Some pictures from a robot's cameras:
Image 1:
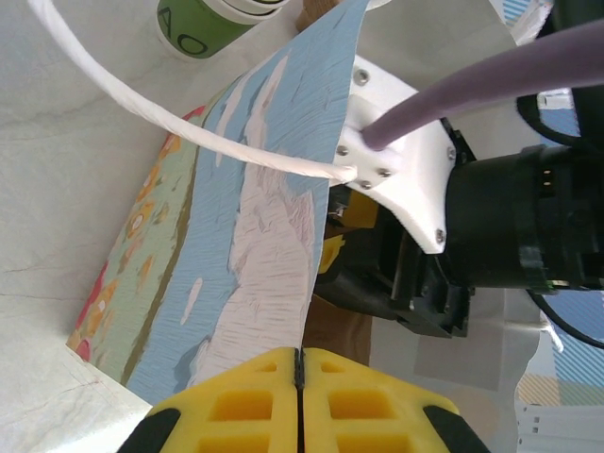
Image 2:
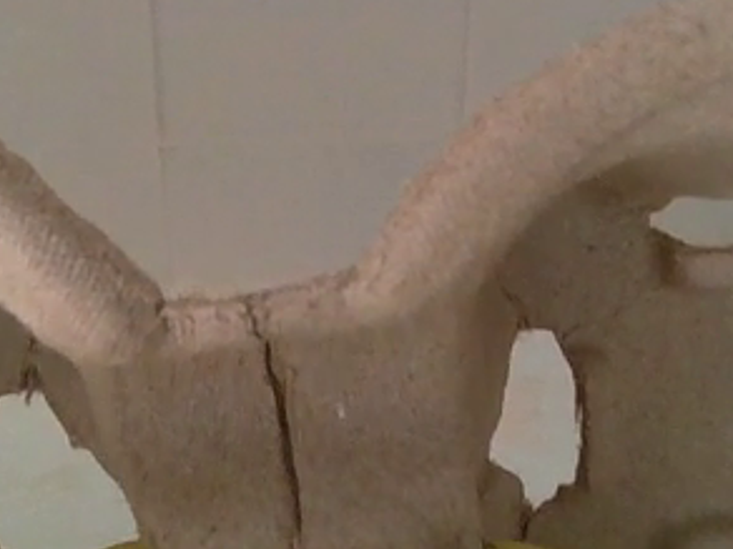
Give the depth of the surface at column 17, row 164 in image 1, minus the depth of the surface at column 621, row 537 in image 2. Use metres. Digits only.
0.164
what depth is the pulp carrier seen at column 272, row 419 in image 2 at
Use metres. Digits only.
0.073
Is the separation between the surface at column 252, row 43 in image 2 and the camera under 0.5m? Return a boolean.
True
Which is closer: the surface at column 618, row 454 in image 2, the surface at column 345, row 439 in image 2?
surface at column 345, row 439 in image 2
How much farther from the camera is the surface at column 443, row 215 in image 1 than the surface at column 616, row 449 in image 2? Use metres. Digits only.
0.041
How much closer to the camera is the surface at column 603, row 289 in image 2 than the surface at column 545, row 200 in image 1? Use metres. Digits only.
0.027
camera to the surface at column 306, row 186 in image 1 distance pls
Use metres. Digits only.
0.124
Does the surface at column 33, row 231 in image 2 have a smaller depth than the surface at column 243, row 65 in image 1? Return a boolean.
True
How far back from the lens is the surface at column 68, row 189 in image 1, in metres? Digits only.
0.294
